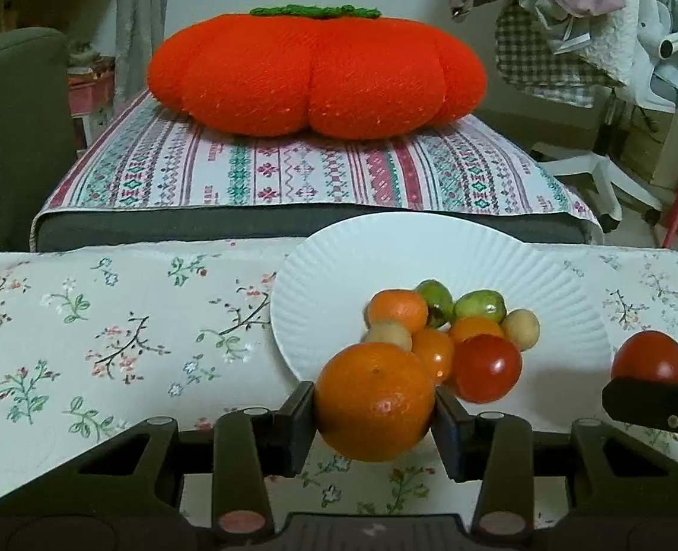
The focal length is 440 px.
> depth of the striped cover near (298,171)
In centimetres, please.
37.5 cm or so.
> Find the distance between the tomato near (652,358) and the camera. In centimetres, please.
Approximately 14.4 cm.
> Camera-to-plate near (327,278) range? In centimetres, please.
I'd say 28.9 cm.
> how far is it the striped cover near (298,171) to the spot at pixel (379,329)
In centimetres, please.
roughly 18.8 cm
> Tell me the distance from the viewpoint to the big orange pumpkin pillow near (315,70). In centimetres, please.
I'd say 34.1 cm.
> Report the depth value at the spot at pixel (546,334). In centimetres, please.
Approximately 27.2 cm.
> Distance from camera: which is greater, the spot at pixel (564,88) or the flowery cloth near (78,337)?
Looks like the spot at pixel (564,88).
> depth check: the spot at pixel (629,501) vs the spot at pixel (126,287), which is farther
My answer is the spot at pixel (126,287).
